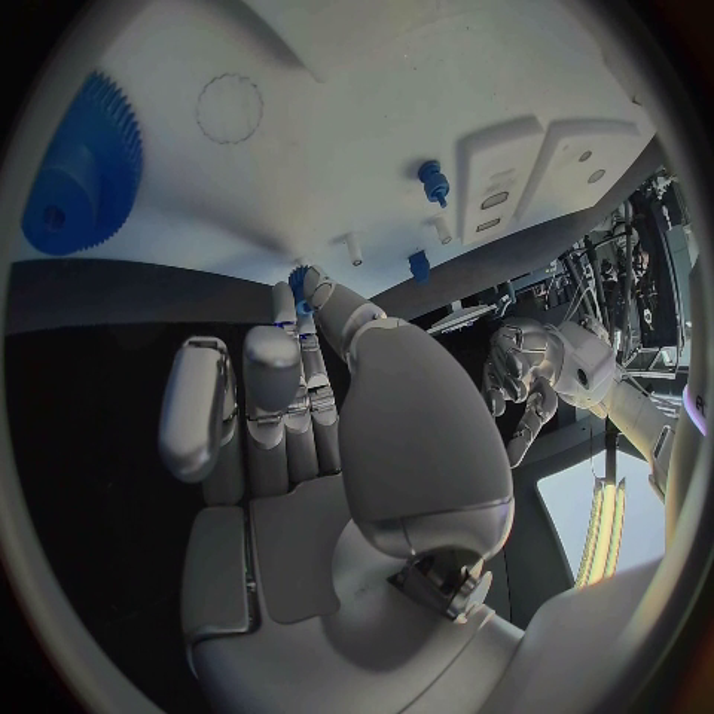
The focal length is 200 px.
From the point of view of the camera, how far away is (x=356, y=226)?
0.405 ft

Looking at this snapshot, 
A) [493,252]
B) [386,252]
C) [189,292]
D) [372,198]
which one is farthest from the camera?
[493,252]

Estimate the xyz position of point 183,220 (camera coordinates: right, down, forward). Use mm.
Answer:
(-78, -51, 66)

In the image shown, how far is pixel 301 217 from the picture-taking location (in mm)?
100

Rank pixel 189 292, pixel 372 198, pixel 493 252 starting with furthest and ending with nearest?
pixel 493 252, pixel 189 292, pixel 372 198

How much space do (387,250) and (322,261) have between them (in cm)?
5.9

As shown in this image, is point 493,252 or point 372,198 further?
point 493,252

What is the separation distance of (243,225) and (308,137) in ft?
0.168

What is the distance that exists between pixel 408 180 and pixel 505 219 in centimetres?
11.4

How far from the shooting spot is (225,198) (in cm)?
6.9

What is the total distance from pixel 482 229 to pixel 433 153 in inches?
4.10

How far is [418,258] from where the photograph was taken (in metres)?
0.182

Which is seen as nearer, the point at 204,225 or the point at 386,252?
the point at 204,225

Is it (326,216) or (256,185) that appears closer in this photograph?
(256,185)

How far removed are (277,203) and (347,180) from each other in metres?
0.036

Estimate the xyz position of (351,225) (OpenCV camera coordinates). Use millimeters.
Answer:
(0, -69, 121)

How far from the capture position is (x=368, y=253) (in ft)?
0.530

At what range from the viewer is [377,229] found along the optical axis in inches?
5.23

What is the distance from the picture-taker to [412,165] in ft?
0.275

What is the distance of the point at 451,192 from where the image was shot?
107mm

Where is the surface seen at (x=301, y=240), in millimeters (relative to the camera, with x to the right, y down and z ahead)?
(-32, -60, 118)

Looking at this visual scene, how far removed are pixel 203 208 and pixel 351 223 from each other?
0.087m

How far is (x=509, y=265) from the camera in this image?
0.313 metres
